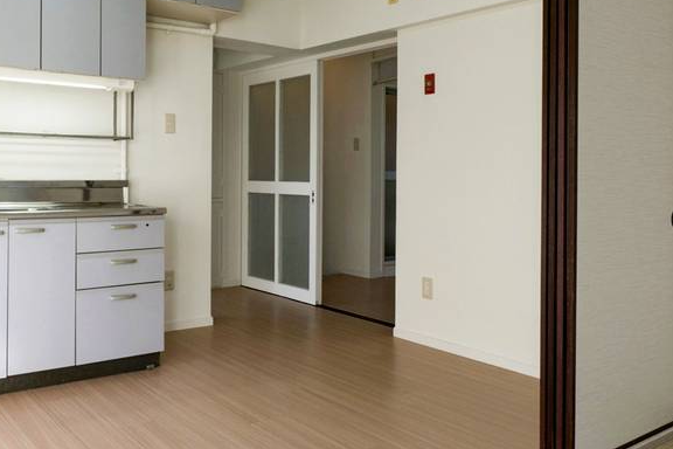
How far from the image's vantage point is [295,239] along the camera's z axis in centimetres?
562

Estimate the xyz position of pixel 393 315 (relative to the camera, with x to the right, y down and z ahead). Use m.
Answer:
(0.40, 0.69, 5.25)

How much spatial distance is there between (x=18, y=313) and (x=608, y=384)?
265 cm

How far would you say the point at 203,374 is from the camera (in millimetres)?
3579

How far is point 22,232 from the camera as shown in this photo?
3048mm

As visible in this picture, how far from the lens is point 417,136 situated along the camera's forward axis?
4405mm

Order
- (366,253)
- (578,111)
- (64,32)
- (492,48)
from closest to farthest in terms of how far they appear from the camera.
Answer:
1. (578,111)
2. (64,32)
3. (492,48)
4. (366,253)

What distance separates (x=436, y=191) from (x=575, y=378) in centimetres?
188

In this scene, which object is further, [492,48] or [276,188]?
[276,188]

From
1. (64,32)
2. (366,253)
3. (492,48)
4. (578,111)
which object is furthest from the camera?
(366,253)

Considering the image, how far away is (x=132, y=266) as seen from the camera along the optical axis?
348cm

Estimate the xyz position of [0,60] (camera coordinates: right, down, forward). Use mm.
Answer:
(-1709, -832, 3012)

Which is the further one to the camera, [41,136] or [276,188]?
[276,188]

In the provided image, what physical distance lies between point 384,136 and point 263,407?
445 centimetres

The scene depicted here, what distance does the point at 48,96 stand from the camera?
3659mm

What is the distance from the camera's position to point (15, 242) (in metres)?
3.03

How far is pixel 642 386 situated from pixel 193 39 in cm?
328

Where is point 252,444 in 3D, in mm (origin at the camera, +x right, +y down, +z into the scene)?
(-361, 898, 2719)

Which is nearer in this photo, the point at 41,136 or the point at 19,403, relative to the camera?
the point at 19,403

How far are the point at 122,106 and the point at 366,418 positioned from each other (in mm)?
2404

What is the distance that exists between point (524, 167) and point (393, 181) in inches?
137

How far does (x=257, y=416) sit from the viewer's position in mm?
3031

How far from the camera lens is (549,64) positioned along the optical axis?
2584 millimetres
